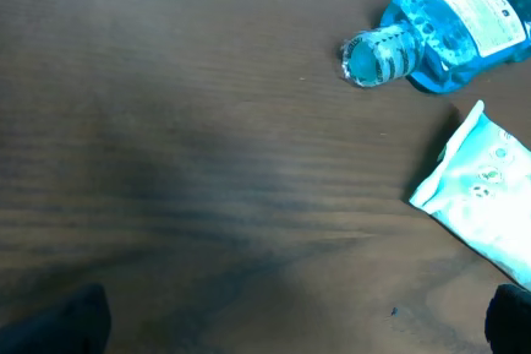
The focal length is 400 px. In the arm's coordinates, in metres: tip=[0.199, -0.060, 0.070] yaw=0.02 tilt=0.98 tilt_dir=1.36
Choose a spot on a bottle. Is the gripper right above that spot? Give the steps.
Bottle: pixel (453, 30)
Spot straight below the gripper: (228, 336)
Offset right in the picture ≈ 0.117 m
Offset up in the picture ≈ 0.175 m
Picture right, in the arm's axes = (cos(yaw), sin(yaw)) = (cos(0.02), sin(0.02)) = (1.000, 0.020)
Picture up, in the arm's axes = (-sin(yaw), cos(yaw)) = (-0.020, 1.000)
Move = offset right × picture right + offset up × picture up = 0.117 × (1.000, 0.020) + 0.175 × (-0.020, 1.000) = (0.114, 0.177) m
Target = tip + move = (0.199, -0.060) + (0.114, 0.177) = (0.313, 0.117) m
Distance to move = √(0.114² + 0.177²) = 0.211 m
Lined up (within 0.02 m)? 0.211 ≥ 0.02, so no
